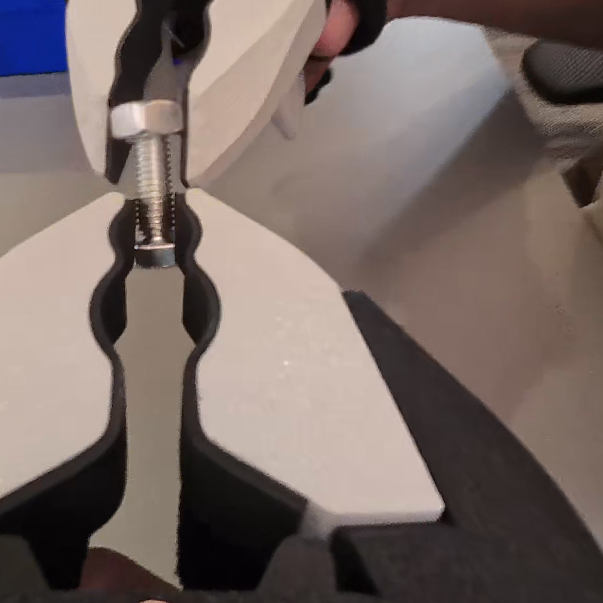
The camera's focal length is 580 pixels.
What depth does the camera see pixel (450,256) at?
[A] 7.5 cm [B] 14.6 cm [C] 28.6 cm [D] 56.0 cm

[C] 28.6 cm

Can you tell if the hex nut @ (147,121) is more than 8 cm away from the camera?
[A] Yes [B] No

[A] Yes

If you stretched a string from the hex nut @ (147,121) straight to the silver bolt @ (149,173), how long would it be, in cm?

1.2 cm

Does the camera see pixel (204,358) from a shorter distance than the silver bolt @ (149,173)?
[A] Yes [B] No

[A] Yes

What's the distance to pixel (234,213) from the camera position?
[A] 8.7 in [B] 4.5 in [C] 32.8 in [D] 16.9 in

[B] 4.5 in

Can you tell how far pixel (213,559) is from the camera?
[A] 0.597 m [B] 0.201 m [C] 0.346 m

[B] 0.201 m

